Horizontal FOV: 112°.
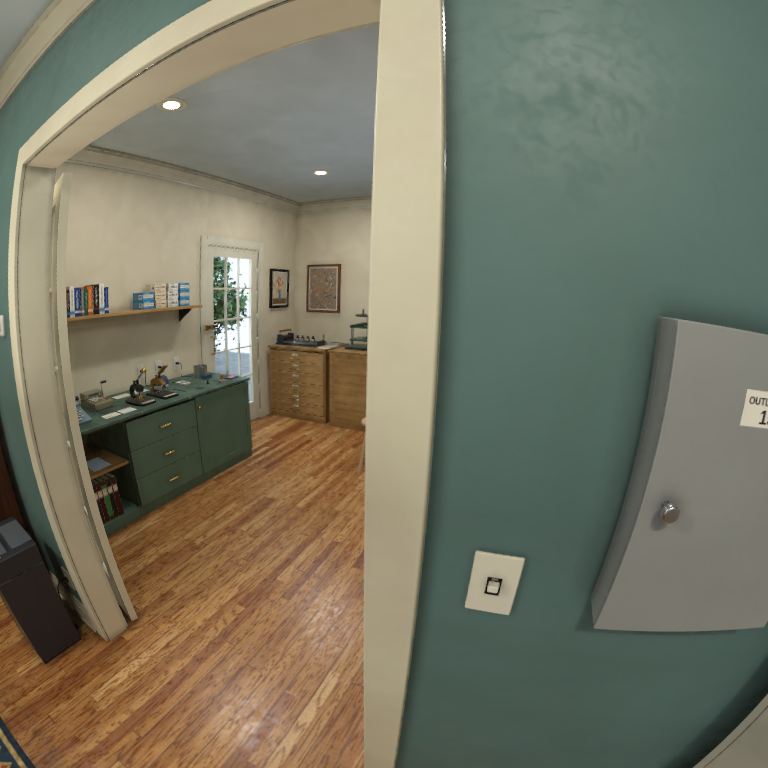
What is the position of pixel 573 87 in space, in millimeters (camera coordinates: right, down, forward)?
(229, -358, 342)

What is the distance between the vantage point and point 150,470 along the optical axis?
2.450m

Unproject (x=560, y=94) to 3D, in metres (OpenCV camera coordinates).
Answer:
(0.212, -0.348, 0.351)

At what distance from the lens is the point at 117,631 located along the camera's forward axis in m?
1.348

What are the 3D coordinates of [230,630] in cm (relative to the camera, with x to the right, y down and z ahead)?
(-74.9, 120.3, 156.1)

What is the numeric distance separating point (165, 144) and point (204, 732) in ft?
11.832

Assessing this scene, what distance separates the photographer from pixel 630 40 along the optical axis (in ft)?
0.958

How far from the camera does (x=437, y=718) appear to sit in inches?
24.57

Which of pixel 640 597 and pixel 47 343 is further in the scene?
pixel 47 343

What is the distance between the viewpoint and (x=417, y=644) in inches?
23.17

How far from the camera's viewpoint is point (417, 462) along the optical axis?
19.51 inches

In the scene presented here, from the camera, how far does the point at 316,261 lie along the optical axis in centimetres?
497.9

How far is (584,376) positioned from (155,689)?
1.911 m

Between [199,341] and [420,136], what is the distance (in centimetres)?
377.7

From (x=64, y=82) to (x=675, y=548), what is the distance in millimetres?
1823

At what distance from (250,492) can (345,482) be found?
0.796 meters

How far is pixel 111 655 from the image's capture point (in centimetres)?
121.3

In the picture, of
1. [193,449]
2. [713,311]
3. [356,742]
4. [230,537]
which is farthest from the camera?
[193,449]

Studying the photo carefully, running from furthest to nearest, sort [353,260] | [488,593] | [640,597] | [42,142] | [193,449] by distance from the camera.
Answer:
[353,260] → [193,449] → [42,142] → [488,593] → [640,597]

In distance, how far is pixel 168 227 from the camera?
303.7 cm

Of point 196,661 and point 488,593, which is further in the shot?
point 196,661

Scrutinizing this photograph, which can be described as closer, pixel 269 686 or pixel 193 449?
pixel 269 686

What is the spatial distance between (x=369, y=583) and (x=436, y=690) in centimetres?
31.2
